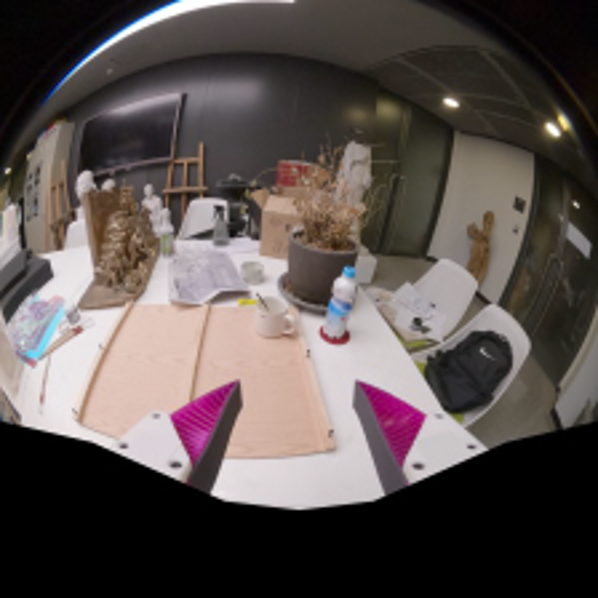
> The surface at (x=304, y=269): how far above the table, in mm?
~132 mm.
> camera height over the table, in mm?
~431 mm.
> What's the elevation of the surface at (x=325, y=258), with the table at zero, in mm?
~186 mm.
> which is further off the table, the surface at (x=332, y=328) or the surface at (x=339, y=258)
The surface at (x=339, y=258).
